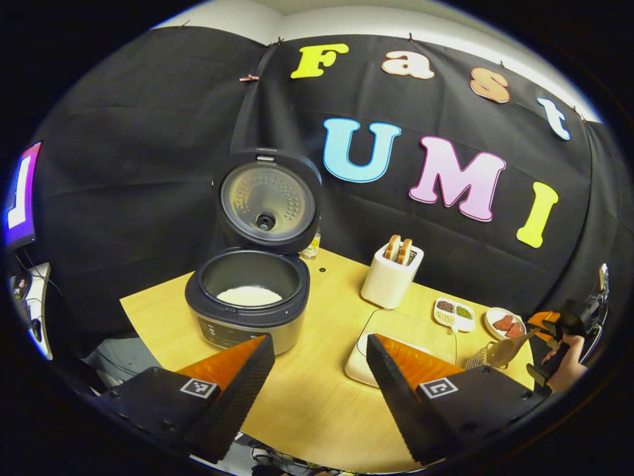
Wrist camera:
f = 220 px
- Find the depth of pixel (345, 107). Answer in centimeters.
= 76.4
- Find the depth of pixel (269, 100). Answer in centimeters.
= 86.7
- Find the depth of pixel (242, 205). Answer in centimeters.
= 45.0
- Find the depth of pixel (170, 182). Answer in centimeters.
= 75.8
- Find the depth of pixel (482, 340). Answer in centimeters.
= 42.4
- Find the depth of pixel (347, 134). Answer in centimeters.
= 79.9
